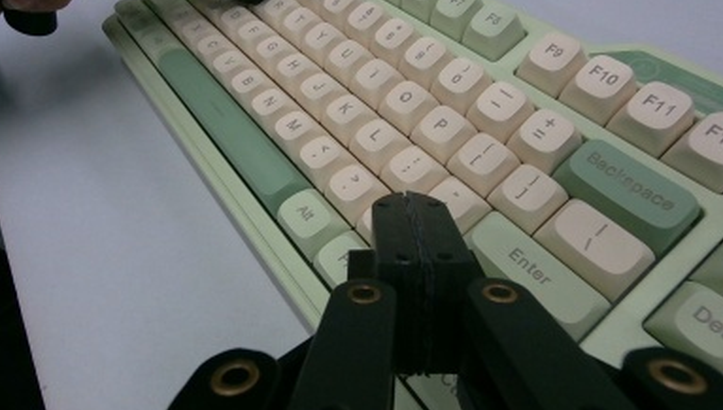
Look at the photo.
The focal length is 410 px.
Comparing the point at (521, 225) and the point at (80, 359), the more distant object is the point at (80, 359).
The enter key seen at (529, 265) lies at roughly 0.114 m from the camera.
The point at (310, 252) has a depth from the camera of 0.133 m.
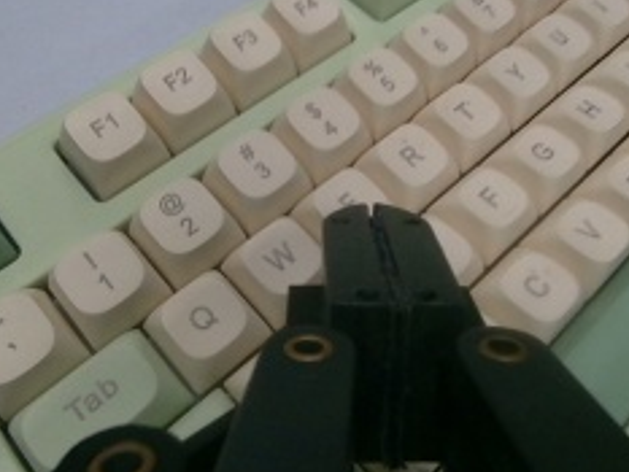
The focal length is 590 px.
The keys seen at (411, 152) lies at roughly 0.129 m from the camera.
The point at (462, 254) has a depth from the camera of 0.118 m.
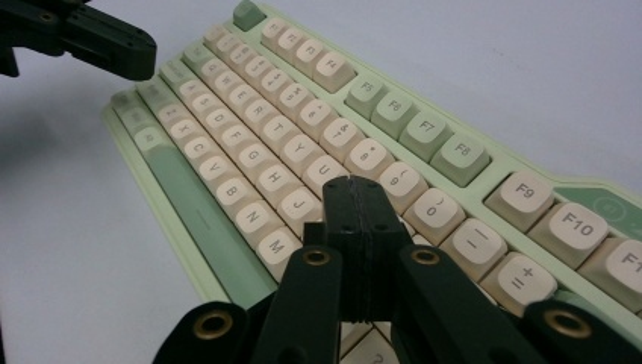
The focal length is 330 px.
The keys seen at (250, 129) lies at roughly 0.183 m from the camera.
The point at (638, 149) has a depth from the camera of 0.164 m.
